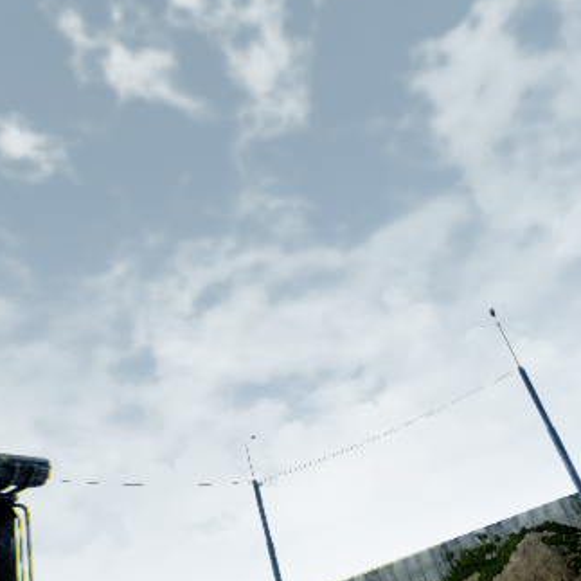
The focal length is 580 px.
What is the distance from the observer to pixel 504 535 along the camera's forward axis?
142 feet

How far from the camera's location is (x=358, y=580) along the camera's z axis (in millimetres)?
47400

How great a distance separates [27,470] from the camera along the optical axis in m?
15.9

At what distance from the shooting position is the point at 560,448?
853 inches

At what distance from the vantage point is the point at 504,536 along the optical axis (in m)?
43.2

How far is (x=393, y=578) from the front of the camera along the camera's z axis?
151 ft
